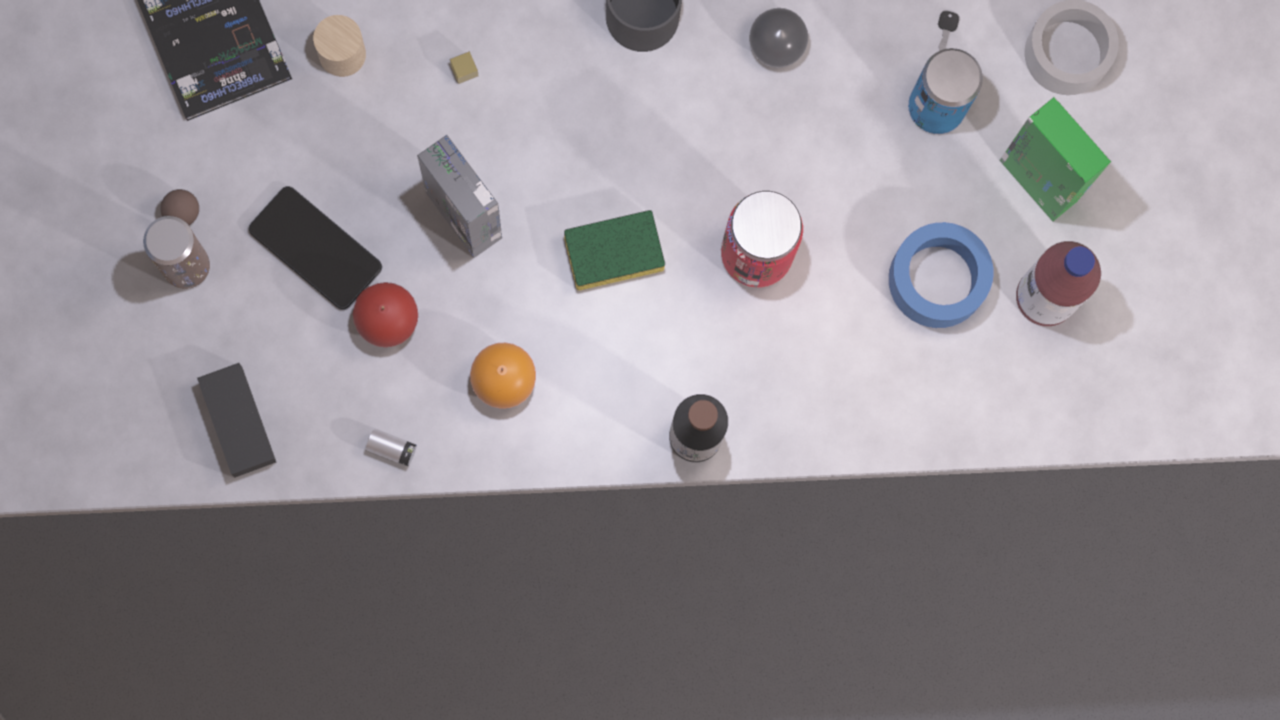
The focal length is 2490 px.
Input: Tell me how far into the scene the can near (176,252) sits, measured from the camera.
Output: 2.63 meters
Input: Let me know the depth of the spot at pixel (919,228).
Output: 2.74 meters
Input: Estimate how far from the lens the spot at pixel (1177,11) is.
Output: 2.85 meters
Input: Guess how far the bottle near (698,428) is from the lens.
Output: 2.59 meters
